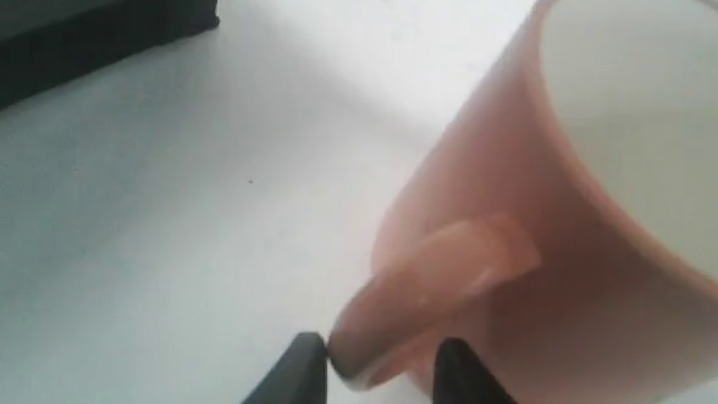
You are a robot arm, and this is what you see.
Question: Before grasping, in my camera's picture, do I need to go up or down to point straight at the pink mug at (586,295)?
Answer: Up

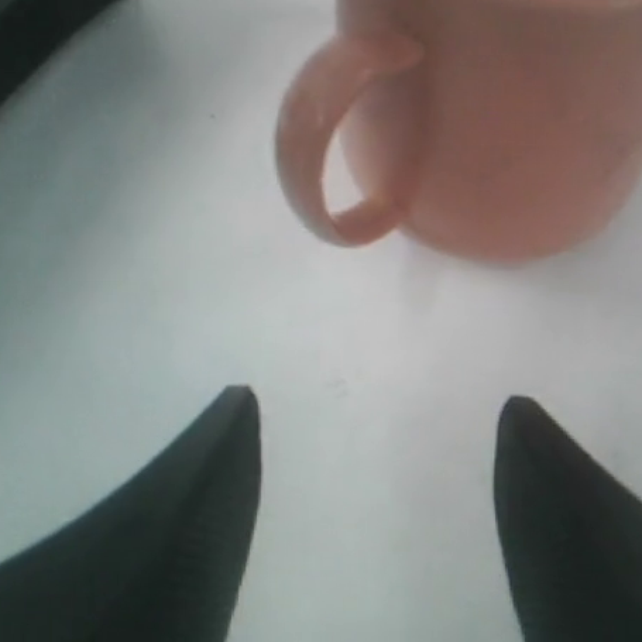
Question: Before grasping, in my camera's picture, do I need to go up or down to point straight at the pink mug at (542,105)?
Answer: Up

